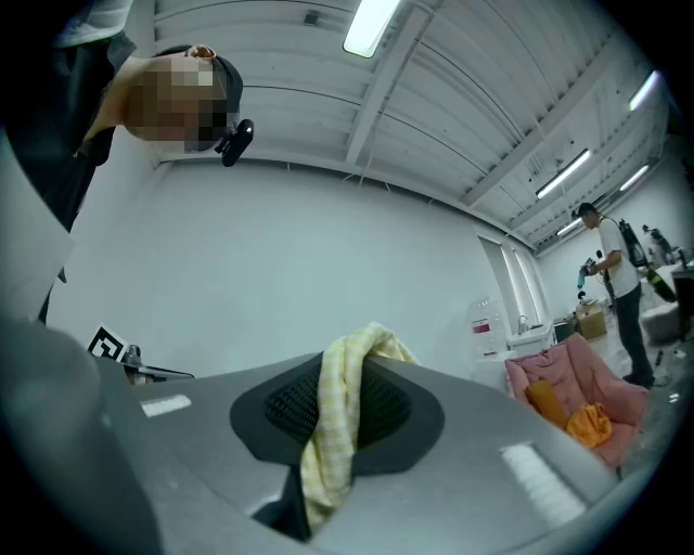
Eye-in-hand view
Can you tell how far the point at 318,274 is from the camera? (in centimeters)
Somewhere near 106.8 cm.

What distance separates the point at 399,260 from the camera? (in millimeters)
Estimated at 1336 mm.

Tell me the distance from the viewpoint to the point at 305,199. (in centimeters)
It's roughly 131.4 cm from the lens.

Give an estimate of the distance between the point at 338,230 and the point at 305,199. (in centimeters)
Looks like 41.1 cm.

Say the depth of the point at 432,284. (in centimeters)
134.2 cm, roughly.

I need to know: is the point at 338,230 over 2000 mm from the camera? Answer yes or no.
No.

